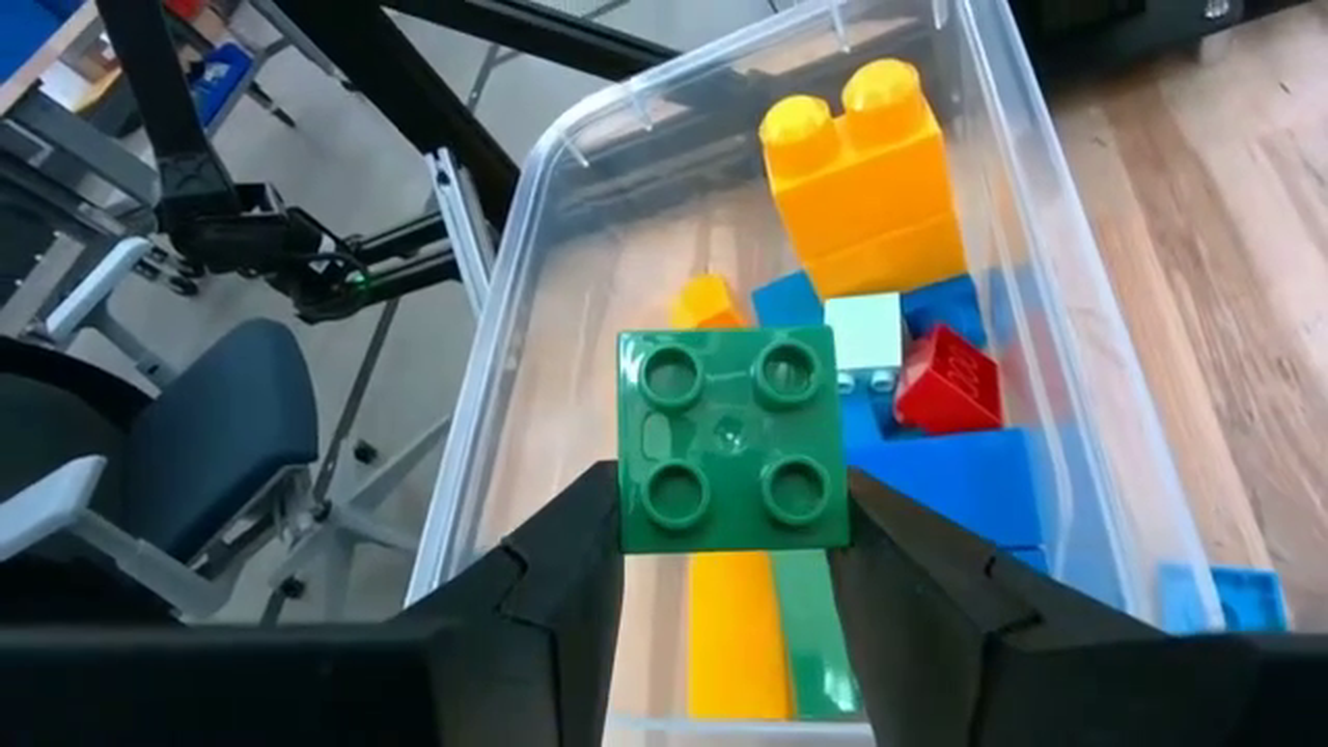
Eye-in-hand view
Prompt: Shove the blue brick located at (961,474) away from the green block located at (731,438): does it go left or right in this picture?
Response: right

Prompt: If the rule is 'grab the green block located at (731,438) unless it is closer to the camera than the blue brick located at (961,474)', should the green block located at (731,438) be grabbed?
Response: no

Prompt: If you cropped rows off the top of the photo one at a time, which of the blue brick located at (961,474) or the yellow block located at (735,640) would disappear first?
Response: the blue brick

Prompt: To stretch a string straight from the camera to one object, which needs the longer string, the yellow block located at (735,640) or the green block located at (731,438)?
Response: the yellow block

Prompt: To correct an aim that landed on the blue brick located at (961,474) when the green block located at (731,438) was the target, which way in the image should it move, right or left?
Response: left

